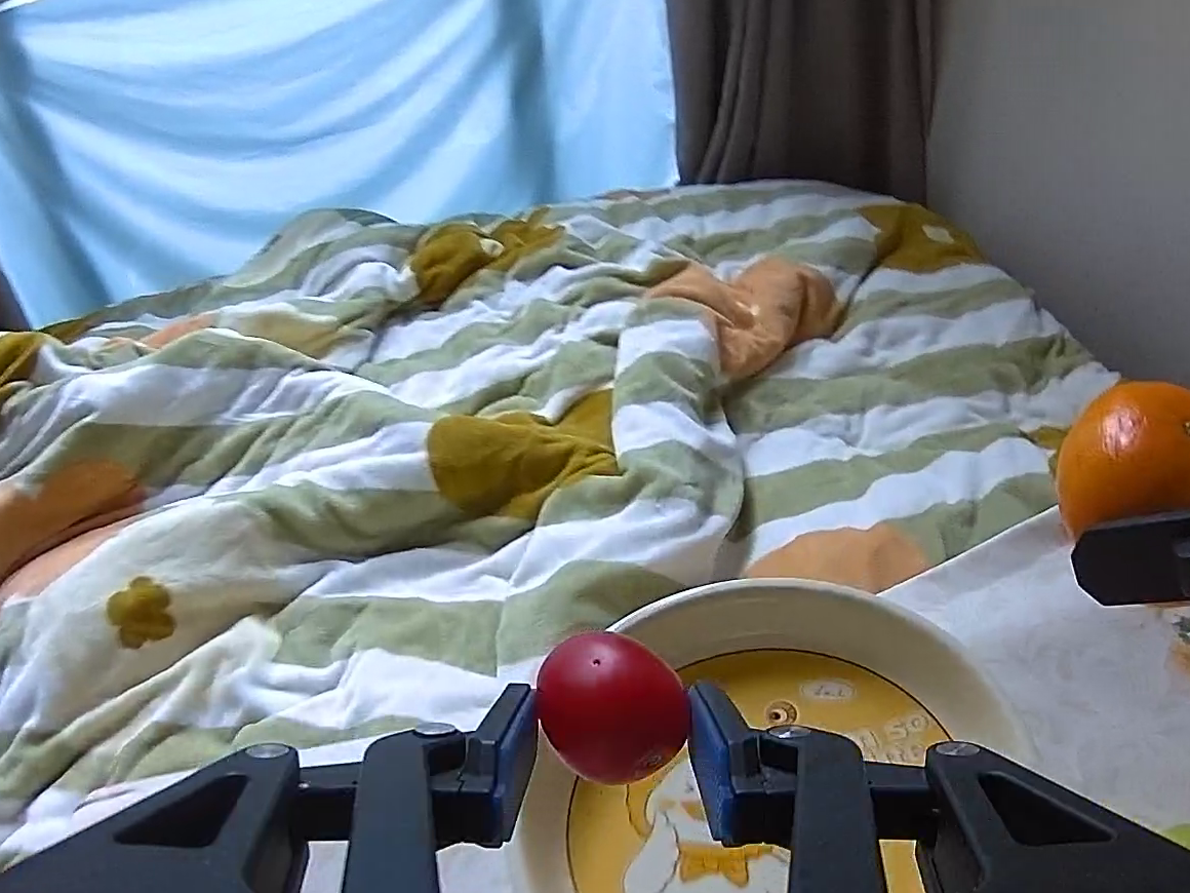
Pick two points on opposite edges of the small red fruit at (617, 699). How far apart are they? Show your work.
True size ≈ 2.6 cm
Edges: (552, 747), (666, 665)
Size in the image = √((666 − 552)² + (747 − 665)²) = 140 px
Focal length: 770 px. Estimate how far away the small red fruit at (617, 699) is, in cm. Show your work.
Depth = focal length × true size ÷ size in the image = 770 × 2.6 ÷ 140 = 14.3 cm
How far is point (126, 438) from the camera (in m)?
0.678
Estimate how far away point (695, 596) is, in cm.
31.7
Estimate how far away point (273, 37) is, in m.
1.005
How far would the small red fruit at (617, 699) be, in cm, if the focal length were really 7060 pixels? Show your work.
Depth = focal length × true size ÷ size in the image = 7060 × 2.6 ÷ 140 = 131.1 cm
